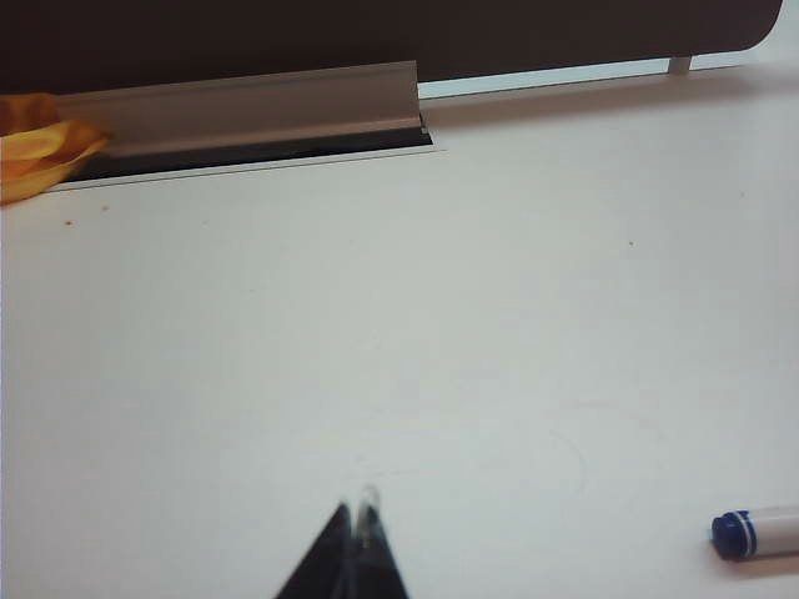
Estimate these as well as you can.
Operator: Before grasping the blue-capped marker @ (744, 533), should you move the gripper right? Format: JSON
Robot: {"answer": true}
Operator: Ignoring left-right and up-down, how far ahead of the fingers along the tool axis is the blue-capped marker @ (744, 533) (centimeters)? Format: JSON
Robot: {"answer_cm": 7}
